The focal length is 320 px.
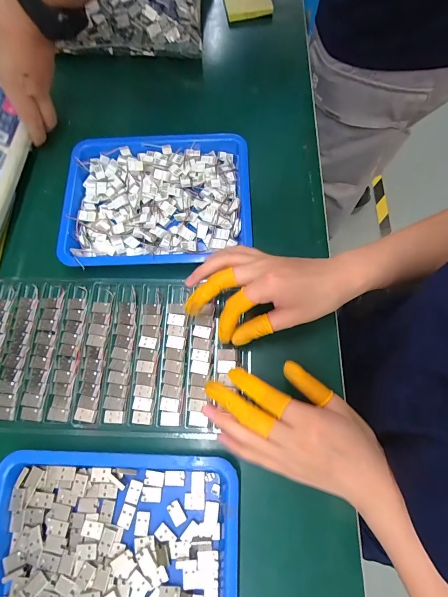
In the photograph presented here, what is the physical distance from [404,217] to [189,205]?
179.9 centimetres

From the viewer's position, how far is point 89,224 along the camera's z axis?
1.218 ft

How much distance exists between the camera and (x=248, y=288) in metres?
0.283

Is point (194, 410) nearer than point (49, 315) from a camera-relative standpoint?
Yes

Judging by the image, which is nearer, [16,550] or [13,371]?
[16,550]

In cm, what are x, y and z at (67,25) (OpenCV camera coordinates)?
(-15.6, -27.1, 31.5)

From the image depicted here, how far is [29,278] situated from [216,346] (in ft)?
0.765

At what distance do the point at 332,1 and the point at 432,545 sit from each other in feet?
1.992

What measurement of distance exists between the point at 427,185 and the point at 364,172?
1332 mm

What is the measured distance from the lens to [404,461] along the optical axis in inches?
9.31

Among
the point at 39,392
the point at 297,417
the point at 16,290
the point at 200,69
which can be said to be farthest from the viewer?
the point at 200,69

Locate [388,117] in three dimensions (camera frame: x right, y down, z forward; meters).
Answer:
(0.266, -0.293, 0.511)

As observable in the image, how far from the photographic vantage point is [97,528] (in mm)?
282

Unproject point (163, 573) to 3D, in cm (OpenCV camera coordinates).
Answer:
(-5.2, 23.8, 27.3)

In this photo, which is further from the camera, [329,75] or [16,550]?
[329,75]

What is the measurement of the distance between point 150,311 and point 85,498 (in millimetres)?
185

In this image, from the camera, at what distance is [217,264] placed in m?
0.305

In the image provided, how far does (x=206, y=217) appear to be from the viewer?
376 millimetres

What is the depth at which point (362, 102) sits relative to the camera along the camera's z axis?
0.491 meters

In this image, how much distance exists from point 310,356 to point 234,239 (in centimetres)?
15.5

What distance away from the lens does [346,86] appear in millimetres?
481

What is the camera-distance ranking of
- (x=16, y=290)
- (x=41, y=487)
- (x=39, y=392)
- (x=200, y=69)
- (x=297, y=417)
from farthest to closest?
(x=200, y=69), (x=16, y=290), (x=39, y=392), (x=41, y=487), (x=297, y=417)

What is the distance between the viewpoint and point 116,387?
0.321m
